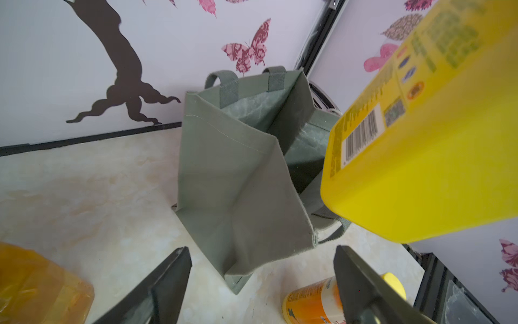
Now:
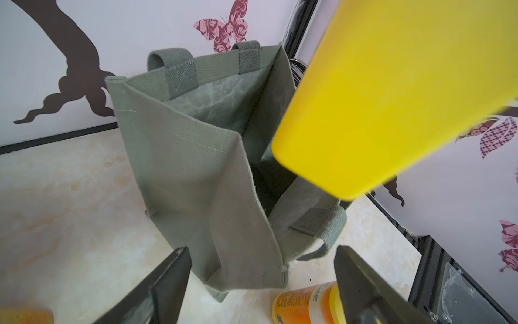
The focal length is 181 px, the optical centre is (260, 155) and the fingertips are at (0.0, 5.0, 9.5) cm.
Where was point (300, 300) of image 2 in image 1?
[312, 291]
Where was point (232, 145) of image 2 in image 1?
[270, 146]
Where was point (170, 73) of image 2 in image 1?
[222, 89]
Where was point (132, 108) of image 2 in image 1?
[196, 114]
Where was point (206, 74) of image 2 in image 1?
[244, 91]
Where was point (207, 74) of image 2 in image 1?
[245, 91]
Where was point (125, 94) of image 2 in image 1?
[195, 103]
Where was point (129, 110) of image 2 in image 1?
[194, 115]
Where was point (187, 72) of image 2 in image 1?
[232, 89]
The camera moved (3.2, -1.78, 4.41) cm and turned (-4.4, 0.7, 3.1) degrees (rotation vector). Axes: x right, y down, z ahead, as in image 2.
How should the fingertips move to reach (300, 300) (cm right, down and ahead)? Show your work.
Match in image 1: (312, 291)
Lens distortion: small
Corrected for the turn = (312, 291) rotated by (4.4, -0.7, -3.1) degrees = (314, 267)
Disparity in y = 267 - 300 = -33 px
Pixels from centre = 267 - 155 = 112 px
Depth = (focal length · move down - pixels from centre · move ahead) / disparity = (181 · (-1.78) - 112 · 4.41) / (-33) = (-322.18 - 493.92) / (-33) = -816.1 / (-33) = 24.7 cm
Right of the camera ≈ 5.4 cm
Down from the camera ≈ 18.5 cm
Offset = (right, down, depth) - fingertips = (5.4, 18.5, 24.7) - (0.0, 5.0, 9.5) = (5.4, 13.5, 15.2) cm
Would closing now pinch that exact spot? no
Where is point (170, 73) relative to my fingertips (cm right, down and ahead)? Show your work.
Match in image 1: (222, 89)
Lens distortion: small
Corrected for the turn = (222, 89) rotated by (4.4, -0.7, -3.1) degrees = (214, 75)
Disparity in x = 214 - 170 = 44 px
Pixels from centre = 214 - 260 = -46 px
Depth = (focal length · move right - pixels from centre · move ahead) / disparity = (181 · 3.2 - (-46) · 4.41) / 44 = (579.2 - (-202.86)) / 44 = 782.06 / 44 = 17.8 cm
Right of the camera ≈ -8.9 cm
Down from the camera ≈ -7.6 cm
Offset = (right, down, depth) - fingertips = (-8.9, -7.6, 17.8) - (0.0, 5.0, 9.5) = (-8.9, -12.6, 8.3) cm
Would closing now pinch that exact spot? no
